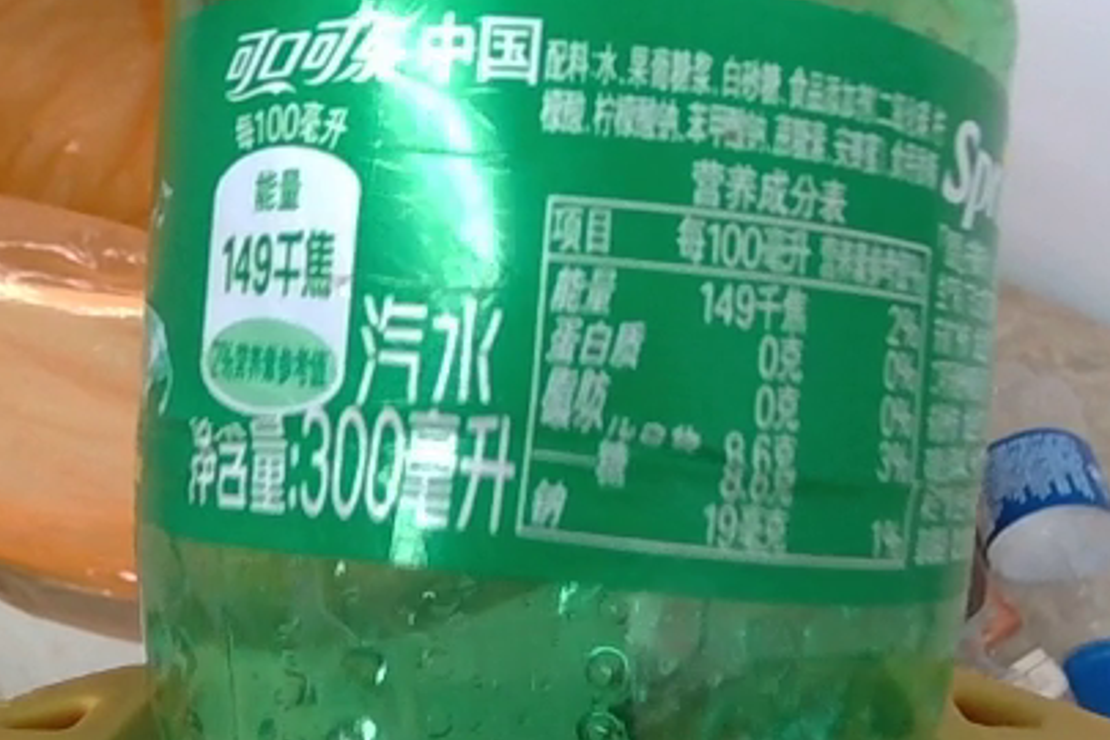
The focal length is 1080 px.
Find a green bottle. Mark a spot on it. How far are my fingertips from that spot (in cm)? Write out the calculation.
Where the fingertips would meet: at (516, 711), depth ≈ 9.4 cm
Green bottle: at (574, 272), depth ≈ 5.9 cm
Ahead = object depth − fingertip depth = 5.9 − 9.4 = -3.5 cm
Right of the fingertips ≈ 0.3 cm
Down from the fingertips ≈ -3.7 cm
Total distance = √(ahead² + right² + down²) = √((-3.5)² + 0.3² + (-3.7)²) = 5.1 cm
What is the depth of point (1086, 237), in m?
0.615
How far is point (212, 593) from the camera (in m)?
0.065
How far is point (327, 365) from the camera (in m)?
0.061
